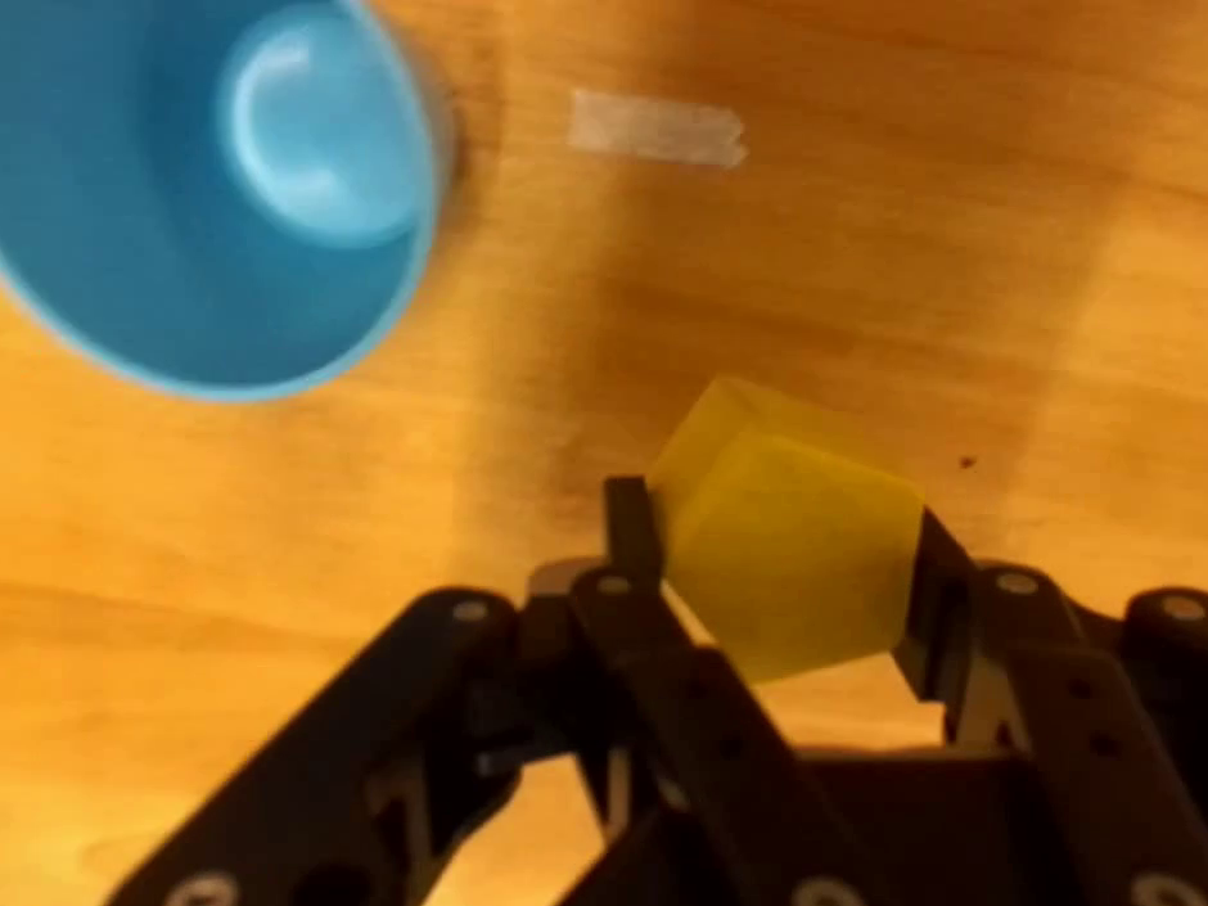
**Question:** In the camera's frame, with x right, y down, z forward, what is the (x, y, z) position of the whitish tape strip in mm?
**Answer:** [14, -81, 227]

